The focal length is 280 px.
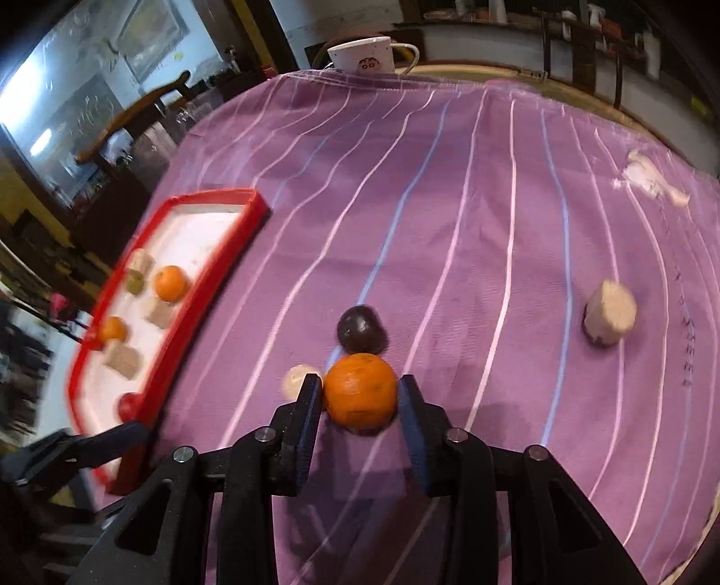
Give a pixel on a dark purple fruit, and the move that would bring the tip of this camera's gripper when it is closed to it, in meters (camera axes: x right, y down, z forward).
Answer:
[361, 330], offset (0.002, -0.027, 0.010)

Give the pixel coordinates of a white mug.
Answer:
(367, 55)

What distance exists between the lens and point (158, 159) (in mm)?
535

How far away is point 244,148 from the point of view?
0.306 meters

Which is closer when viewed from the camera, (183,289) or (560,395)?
(560,395)

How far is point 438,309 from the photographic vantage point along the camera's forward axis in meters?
0.152

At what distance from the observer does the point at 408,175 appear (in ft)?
0.698

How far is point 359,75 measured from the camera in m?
0.305

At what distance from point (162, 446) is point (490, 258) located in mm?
268

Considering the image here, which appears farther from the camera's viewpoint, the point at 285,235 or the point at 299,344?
the point at 285,235

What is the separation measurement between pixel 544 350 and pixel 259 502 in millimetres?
147

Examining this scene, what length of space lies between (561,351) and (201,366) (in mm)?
234

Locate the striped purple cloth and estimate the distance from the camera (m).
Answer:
(450, 203), 0.184 m

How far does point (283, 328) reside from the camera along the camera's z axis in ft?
0.567

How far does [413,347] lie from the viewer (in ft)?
0.476

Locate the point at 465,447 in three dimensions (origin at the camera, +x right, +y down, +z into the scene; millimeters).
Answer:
(32, 40, 69)

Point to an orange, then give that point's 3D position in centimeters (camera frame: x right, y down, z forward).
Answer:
(361, 389), at (0.2, 3.3, 11.3)

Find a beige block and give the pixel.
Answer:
(297, 379)

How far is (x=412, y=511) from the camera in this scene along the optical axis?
4.14 inches

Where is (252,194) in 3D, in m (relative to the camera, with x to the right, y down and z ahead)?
(-0.092, -0.104, 0.219)

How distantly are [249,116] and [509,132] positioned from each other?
38.3 cm

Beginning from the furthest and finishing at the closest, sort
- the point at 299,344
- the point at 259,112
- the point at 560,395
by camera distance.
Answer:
the point at 259,112
the point at 299,344
the point at 560,395
